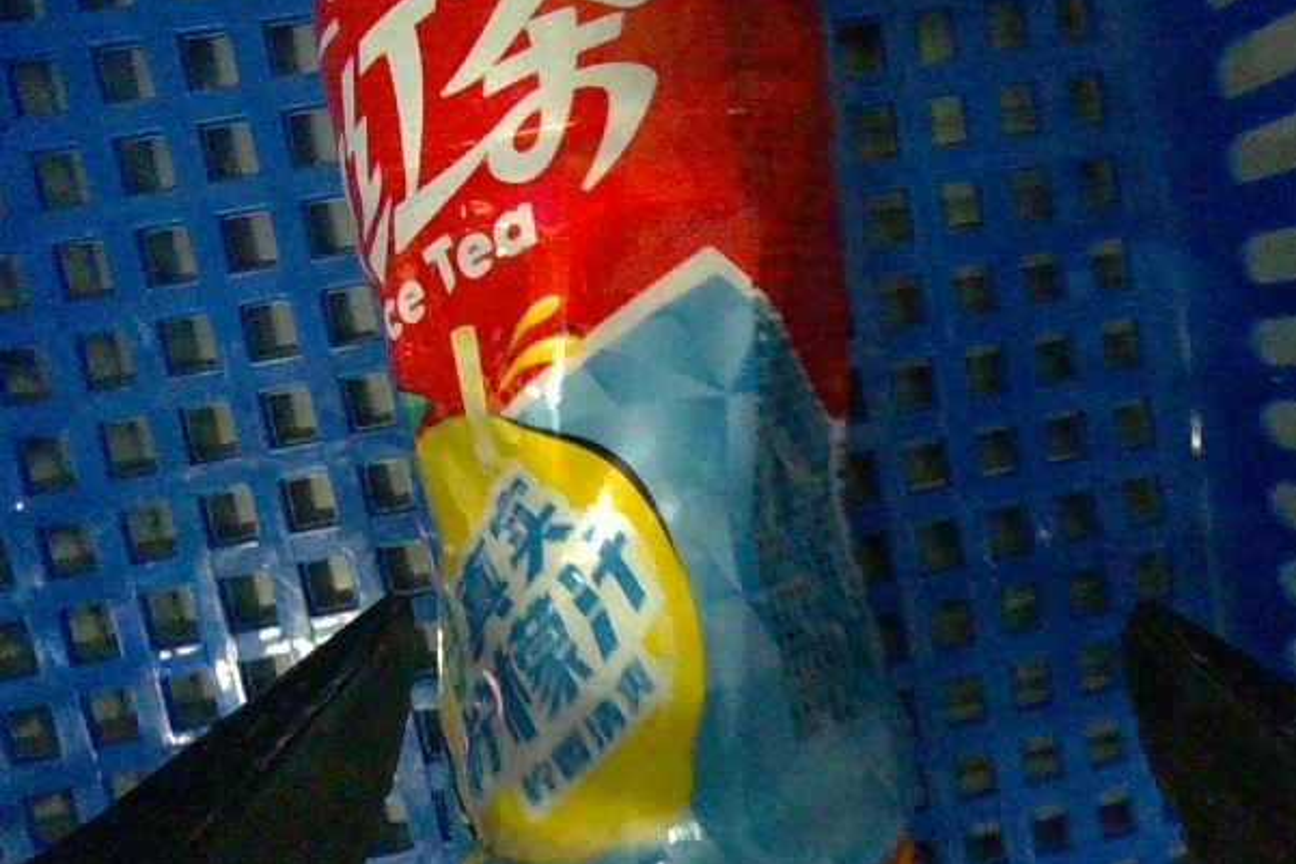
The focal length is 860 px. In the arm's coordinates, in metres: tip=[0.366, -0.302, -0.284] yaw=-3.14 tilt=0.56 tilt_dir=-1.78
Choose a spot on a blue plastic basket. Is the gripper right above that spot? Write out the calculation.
Blue plastic basket: at (1105, 416)
Going straight down, the gripper lands at: (758, 629)
Gap right in the image ≈ 0.073 m
Gap up in the image ≈ 0.028 m
Image right, in the arm's axes = (cos(yaw), sin(yaw)) = (cos(-3.14), sin(-3.14)) = (-1.000, -0.002)
Image up, in the arm's axes = (-sin(yaw), cos(yaw)) = (0.002, -1.000)
Move = gap right · image right + gap up · image up = 0.073 · (-1.000, -0.002) + 0.028 · (0.002, -1.000) = (-0.073, -0.028) m
Goal = tip + move = (0.366, -0.302) + (-0.073, -0.028) = (0.293, -0.330) m
Distance to move = √((-0.073)² + (-0.028)²) = 0.078 m
Lined up (within 0.02 m)? 0.078 ≥ 0.02, so no
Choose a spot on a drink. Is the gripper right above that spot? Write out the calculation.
Drink: at (583, 102)
Going straight down, the gripper lands at: (758, 629)
Gap right in the image ≈ -0.021 m
Gap up in the image ≈ 0.054 m
Image right, in the arm's axes = (cos(yaw), sin(yaw)) = (cos(-3.14), sin(-3.14)) = (-1.000, -0.002)
Image up, in the arm's axes = (-sin(yaw), cos(yaw)) = (0.002, -1.000)
Move = gap right · image right + gap up · image up = -0.021 · (-1.000, -0.002) + 0.054 · (0.002, -1.000) = (0.021, -0.054) m
Goal = tip + move = (0.366, -0.302) + (0.021, -0.054) = (0.387, -0.356) m
Distance to move = √(0.021² + (-0.054)²) = 0.058 m
Lined up (within 0.02 m)? 0.058 ≥ 0.02, so no
